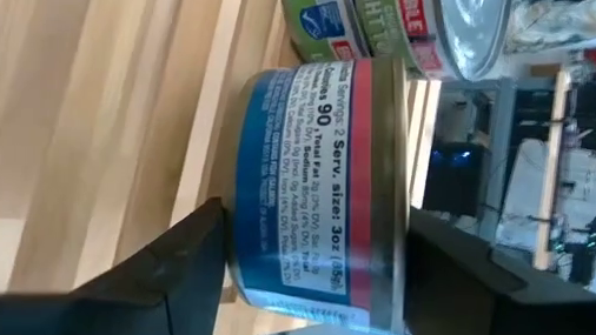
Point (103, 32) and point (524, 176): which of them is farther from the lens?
point (524, 176)
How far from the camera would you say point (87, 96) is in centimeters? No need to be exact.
10 cm
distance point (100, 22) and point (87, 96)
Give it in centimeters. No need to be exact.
2 cm
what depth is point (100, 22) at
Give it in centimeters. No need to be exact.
10 cm
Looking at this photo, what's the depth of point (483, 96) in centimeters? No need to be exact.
297 cm
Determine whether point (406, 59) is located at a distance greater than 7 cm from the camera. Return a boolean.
true
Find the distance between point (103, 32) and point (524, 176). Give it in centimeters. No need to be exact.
301 cm
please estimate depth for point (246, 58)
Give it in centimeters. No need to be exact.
15 cm
